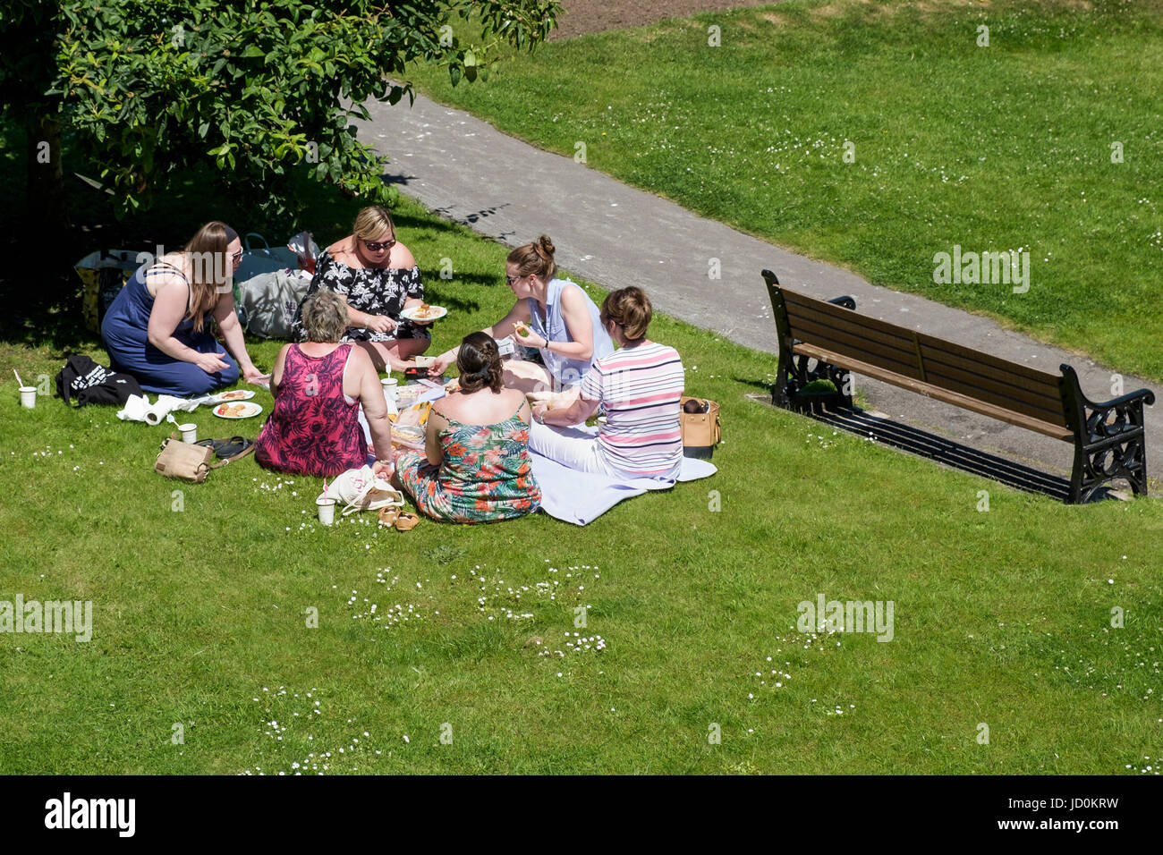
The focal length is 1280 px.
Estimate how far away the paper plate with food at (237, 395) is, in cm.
1028.9
